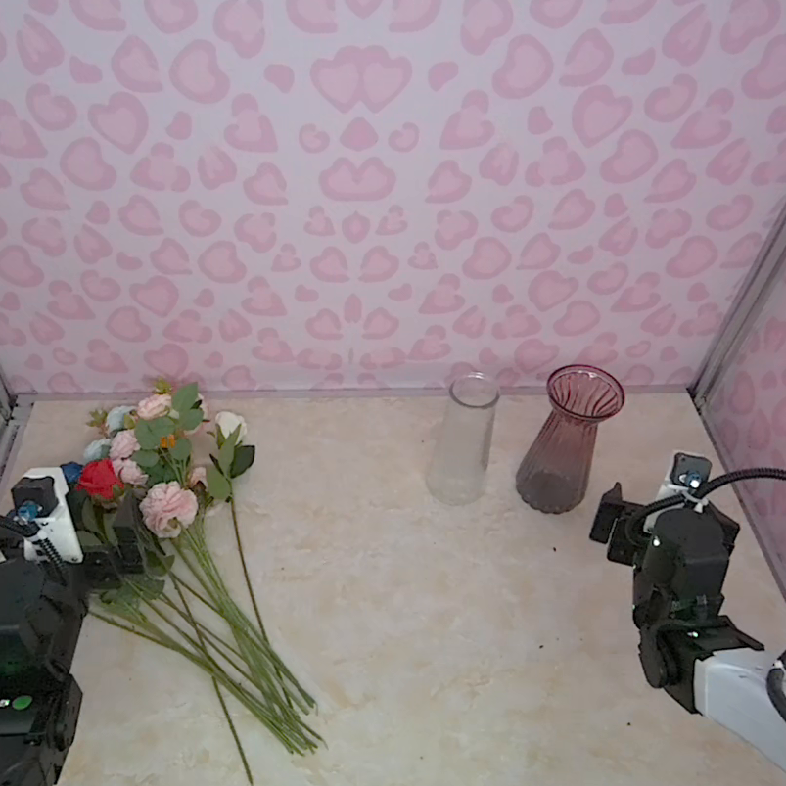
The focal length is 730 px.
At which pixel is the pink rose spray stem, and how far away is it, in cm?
(184, 603), 96.7 cm
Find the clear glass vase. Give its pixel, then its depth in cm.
(456, 470), 109.1 cm
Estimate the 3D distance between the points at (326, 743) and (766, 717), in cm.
47.5
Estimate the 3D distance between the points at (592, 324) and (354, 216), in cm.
43.3
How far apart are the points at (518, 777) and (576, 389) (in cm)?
49.4
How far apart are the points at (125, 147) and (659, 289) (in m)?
0.804
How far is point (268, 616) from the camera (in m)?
0.975
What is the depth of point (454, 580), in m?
1.011
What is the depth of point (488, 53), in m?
0.870
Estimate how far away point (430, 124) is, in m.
0.936
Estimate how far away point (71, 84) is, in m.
0.890
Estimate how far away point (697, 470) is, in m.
0.731
